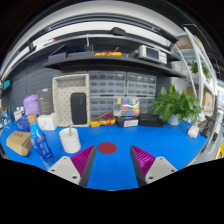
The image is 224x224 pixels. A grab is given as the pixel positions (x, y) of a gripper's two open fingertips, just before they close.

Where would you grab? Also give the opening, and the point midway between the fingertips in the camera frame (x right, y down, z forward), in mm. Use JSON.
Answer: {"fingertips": [[59, 135], [77, 132]], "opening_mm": 90, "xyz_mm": [-192, 99, 338]}

